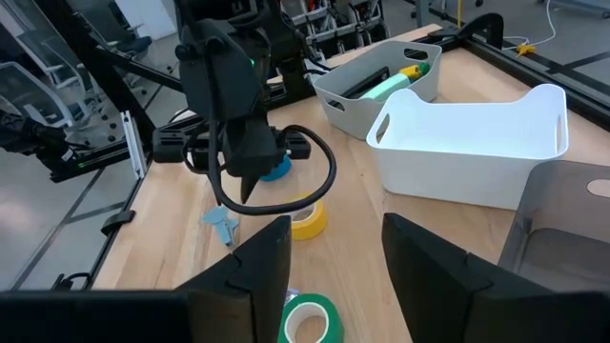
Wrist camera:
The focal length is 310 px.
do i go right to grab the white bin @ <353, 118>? Yes.
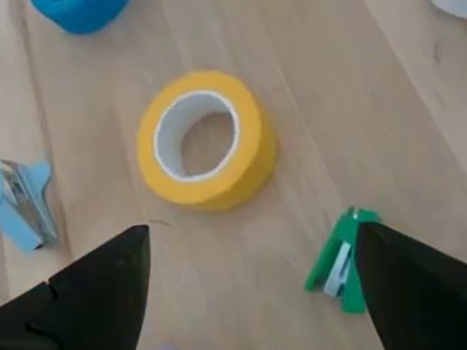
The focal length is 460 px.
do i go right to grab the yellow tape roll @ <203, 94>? No.
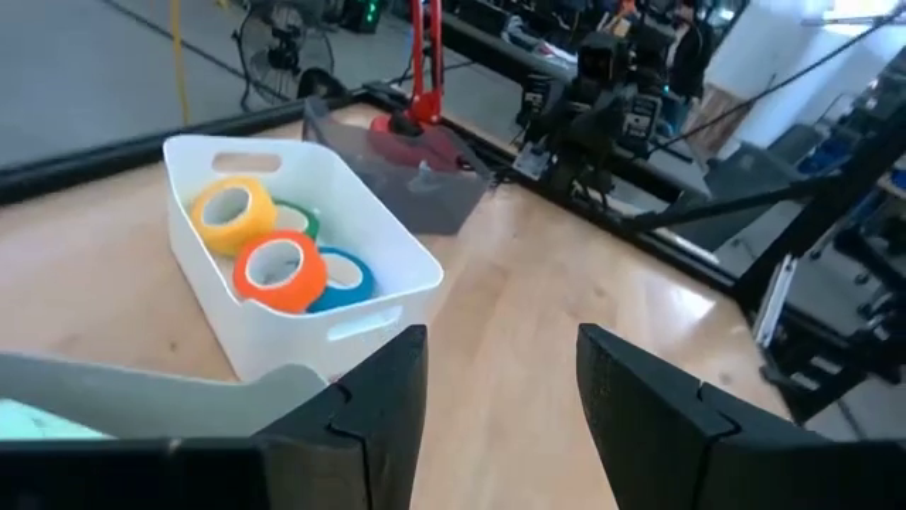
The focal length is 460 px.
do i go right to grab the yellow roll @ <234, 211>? No.
